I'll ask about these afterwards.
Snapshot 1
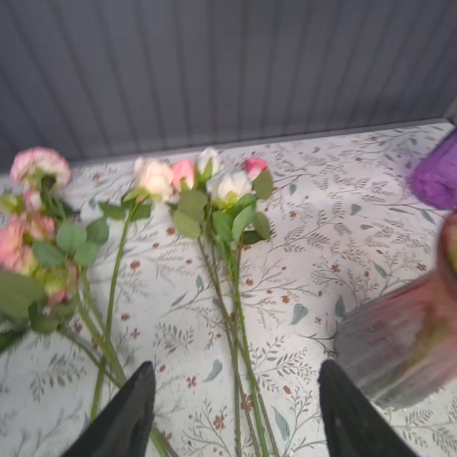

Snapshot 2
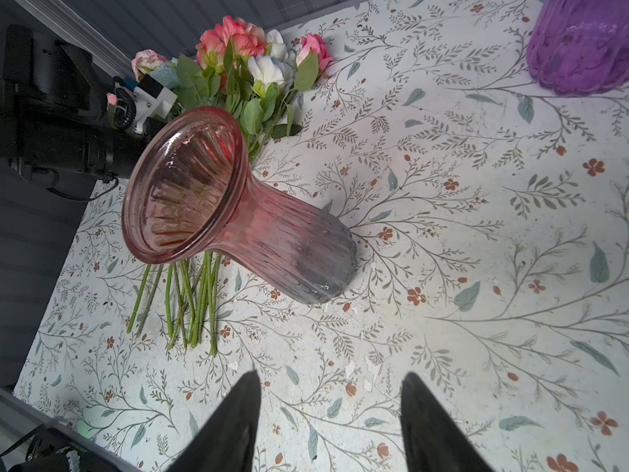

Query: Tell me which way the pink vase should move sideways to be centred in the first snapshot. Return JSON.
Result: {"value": "left"}
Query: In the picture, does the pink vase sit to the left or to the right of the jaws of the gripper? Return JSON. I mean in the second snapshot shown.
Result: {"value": "left"}
